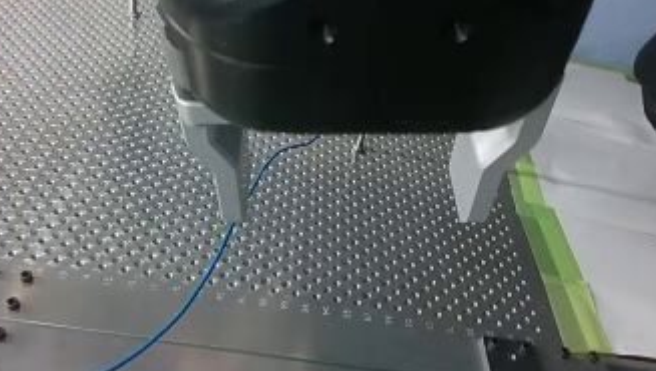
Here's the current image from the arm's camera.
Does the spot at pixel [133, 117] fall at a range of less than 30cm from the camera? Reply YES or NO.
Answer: NO
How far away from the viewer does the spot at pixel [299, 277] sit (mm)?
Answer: Somewhere near 593mm.
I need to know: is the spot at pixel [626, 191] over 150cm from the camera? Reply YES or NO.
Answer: NO
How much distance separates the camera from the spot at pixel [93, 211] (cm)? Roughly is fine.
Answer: Looks like 60cm.
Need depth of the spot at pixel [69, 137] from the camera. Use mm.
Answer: Approximately 675mm.
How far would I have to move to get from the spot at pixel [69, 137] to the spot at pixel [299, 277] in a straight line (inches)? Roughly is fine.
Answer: Roughly 12in.
